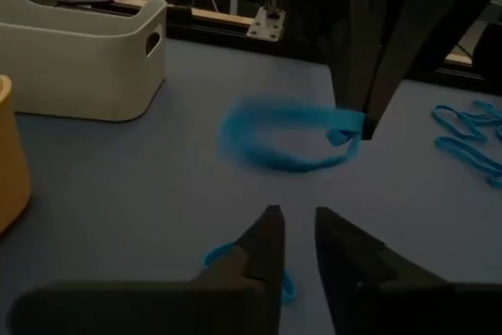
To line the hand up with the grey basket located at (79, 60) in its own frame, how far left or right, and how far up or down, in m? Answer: Left 0.164 meters, up 0.056 meters.
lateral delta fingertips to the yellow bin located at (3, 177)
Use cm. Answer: Left 15.8 centimeters.
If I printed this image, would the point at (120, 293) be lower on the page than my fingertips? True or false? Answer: True.
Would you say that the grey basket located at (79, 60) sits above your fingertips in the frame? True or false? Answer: True.
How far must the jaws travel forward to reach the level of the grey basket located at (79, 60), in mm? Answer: Roughly 152 millimeters.
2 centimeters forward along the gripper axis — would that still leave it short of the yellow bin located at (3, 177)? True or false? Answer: True.
